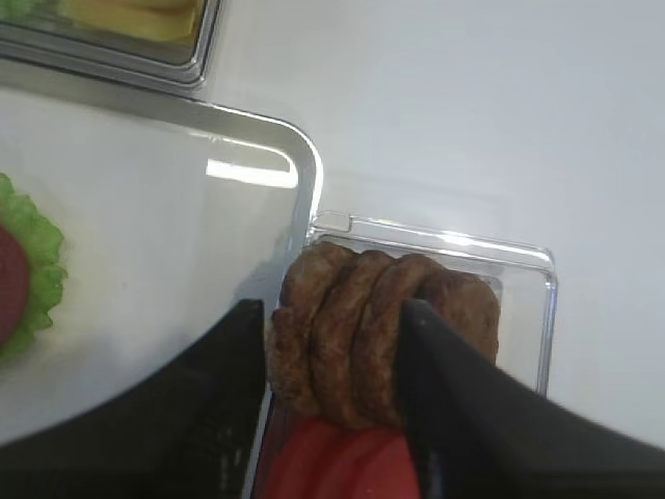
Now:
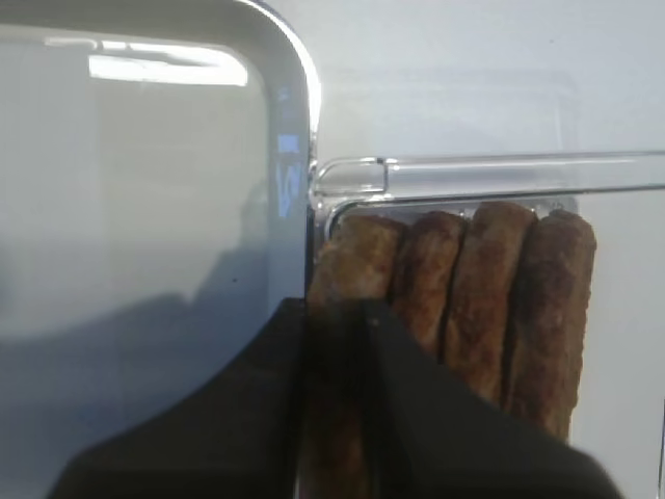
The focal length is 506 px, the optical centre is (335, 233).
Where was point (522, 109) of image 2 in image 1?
[467, 213]
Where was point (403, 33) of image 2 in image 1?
[392, 156]
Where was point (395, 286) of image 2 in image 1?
[337, 277]
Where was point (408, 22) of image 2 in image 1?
[396, 150]
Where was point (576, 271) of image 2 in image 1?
[452, 297]
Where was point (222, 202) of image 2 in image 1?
[265, 232]
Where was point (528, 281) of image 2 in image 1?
[420, 295]
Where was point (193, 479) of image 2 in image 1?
on the gripper
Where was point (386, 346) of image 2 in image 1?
on the gripper
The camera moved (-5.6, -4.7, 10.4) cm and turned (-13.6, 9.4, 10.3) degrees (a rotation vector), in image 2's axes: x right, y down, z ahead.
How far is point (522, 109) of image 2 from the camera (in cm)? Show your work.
In image 1: (467, 213)
Lens distortion: small
With the camera's turn undone = (467, 213) rotated by (13.6, -9.4, -10.3) degrees = (368, 75)
Shift in x = 368 - 522 = -154 px
Pixels from centre = 368 - 335 = 33 px
Depth = (focal length · move right - pixels from centre · move ahead) / shift = (506 · (-5.6) - 33 · 10.4) / (-154) = (-2833.6 - 343.2) / (-154) = -3176.8 / (-154) = 20.6 cm
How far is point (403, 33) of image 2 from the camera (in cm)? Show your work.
In image 1: (392, 156)
Lens distortion: small
With the camera's turn undone = (392, 156) rotated by (13.6, -9.4, -10.3) degrees = (283, 25)
Shift in x = 283 - 403 = -120 px
Pixels from centre = 283 - 335 = -52 px
Depth = (focal length · move right - pixels from centre · move ahead) / shift = (506 · (-5.6) - (-52) · 10.4) / (-120) = (-2833.6 - (-540.8)) / (-120) = -2292.8 / (-120) = 19.1 cm
